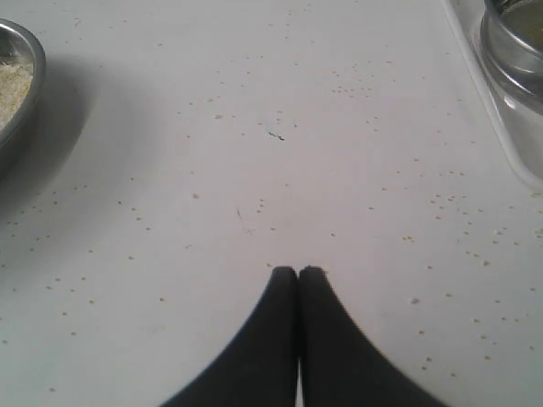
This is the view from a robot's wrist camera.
camera-to-steel bowl at pixel column 19, row 47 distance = 365 millimeters
lateral and vertical TCP move to the steel bowl at pixel column 19, row 47 = 218 millimeters left, 42 millimeters up
